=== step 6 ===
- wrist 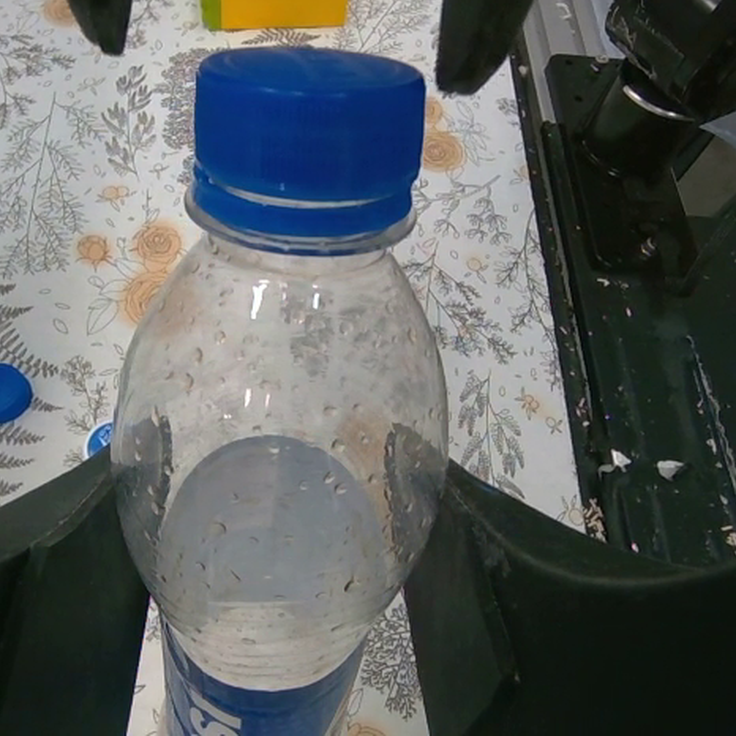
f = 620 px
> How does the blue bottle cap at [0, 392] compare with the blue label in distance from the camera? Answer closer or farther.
farther
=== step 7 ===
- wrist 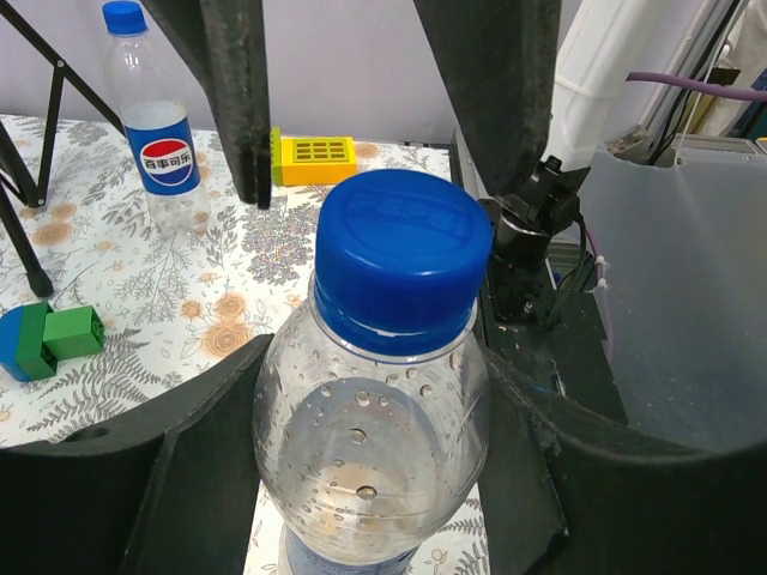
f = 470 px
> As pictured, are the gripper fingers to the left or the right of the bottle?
right
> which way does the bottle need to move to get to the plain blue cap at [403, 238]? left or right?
right
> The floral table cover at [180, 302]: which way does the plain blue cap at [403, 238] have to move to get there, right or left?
left
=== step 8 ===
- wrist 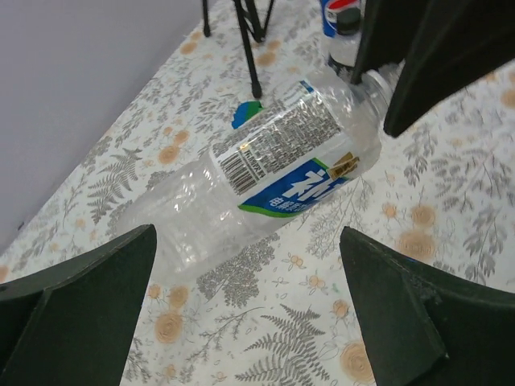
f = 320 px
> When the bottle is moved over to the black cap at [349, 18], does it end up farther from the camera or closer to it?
farther
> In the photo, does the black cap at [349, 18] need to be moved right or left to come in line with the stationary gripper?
left
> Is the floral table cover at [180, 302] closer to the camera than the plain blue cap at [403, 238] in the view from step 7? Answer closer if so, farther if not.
farther
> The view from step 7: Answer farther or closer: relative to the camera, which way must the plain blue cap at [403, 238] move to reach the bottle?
farther
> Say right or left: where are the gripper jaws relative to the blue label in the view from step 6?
right
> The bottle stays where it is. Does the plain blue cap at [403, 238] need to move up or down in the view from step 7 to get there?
up
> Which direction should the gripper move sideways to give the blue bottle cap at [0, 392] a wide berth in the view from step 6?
right
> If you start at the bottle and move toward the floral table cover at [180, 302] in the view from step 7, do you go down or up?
down
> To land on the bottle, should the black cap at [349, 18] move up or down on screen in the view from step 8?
down
